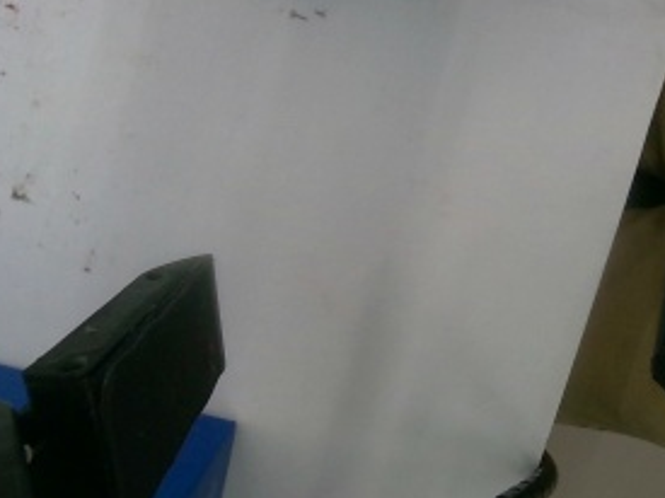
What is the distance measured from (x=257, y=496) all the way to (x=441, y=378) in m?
0.10

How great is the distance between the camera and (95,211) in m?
0.24

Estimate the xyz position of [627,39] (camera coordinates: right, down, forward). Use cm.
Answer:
(13.1, -9.3, 21.9)

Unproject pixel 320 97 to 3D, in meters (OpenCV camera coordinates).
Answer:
(-0.005, -0.066, 0.230)

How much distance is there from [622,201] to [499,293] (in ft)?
0.23

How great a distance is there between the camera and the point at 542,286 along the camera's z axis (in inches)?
9.08

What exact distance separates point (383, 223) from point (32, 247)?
0.509 ft

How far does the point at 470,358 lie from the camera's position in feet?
0.77

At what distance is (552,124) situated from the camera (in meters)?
0.23

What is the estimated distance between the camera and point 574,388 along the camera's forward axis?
13.61 inches

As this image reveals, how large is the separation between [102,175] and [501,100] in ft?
0.58

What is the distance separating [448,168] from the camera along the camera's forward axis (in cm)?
22.9

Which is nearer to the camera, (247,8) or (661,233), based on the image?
(247,8)

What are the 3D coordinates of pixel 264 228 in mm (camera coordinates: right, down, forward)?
(-29, -9, 237)

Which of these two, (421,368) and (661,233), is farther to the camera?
(661,233)

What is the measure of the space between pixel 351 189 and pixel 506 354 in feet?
0.34

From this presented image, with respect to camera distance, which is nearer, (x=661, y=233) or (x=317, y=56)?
(x=317, y=56)

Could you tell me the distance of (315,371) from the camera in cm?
24.1

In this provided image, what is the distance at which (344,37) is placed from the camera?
22.7 cm

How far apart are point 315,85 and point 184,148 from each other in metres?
0.06

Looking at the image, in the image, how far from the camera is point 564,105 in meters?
0.22
